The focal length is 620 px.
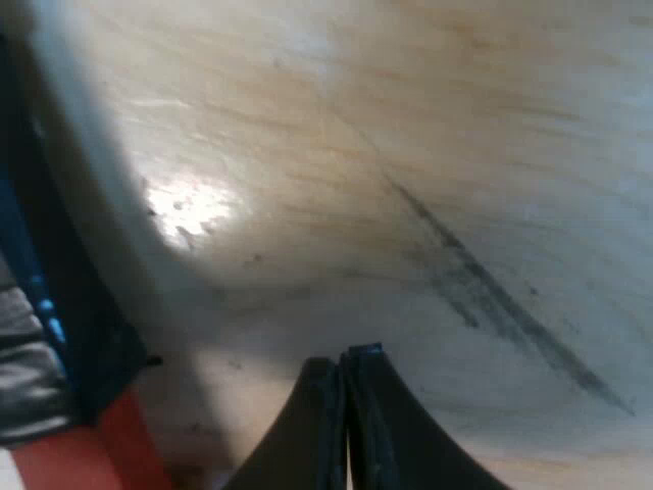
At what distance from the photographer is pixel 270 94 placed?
11.4 centimetres

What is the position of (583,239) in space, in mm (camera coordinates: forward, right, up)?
(119, 47, 3)

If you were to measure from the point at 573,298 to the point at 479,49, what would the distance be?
0.05 metres

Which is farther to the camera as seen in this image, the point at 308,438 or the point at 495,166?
the point at 495,166

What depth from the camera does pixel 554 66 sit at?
0.11 metres

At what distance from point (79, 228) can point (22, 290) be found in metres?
0.02

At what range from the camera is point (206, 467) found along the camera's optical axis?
0.14 m

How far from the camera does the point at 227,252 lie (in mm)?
123

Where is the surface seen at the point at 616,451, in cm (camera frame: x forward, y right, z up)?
(13.2, 5.9, -4.1)

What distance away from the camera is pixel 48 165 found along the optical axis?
0.389ft

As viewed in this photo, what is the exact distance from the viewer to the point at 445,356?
128 mm

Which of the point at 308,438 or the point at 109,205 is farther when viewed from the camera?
the point at 109,205

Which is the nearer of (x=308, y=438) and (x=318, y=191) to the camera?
(x=308, y=438)

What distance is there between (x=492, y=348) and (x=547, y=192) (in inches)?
1.30

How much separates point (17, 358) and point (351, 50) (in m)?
0.08

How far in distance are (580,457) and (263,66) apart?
4.03 inches

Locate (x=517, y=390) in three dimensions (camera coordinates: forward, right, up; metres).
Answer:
(0.129, 0.037, -0.028)

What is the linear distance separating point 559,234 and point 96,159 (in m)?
0.09

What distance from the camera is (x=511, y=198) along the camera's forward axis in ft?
0.38

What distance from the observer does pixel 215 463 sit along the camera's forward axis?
13.8cm

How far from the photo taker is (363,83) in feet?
0.37
